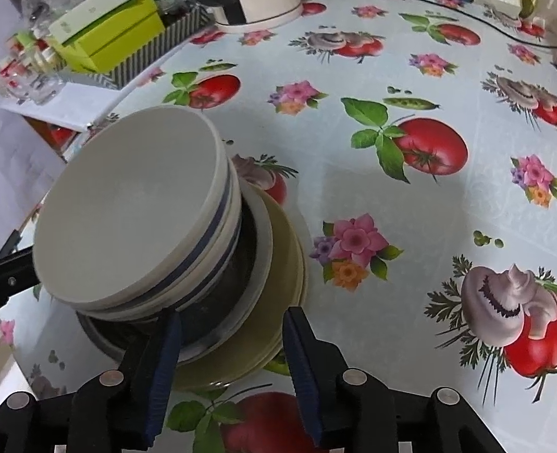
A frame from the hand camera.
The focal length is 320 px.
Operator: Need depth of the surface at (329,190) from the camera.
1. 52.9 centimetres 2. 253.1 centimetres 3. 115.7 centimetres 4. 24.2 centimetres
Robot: 4
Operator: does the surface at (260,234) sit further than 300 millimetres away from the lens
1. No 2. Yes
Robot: 1
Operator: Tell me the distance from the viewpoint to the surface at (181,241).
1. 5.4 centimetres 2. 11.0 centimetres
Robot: 2
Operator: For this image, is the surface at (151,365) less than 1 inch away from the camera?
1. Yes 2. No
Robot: 2
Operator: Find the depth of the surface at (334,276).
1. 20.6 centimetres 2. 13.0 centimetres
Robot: 1
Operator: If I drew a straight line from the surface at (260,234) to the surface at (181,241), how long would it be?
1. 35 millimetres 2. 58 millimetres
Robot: 2
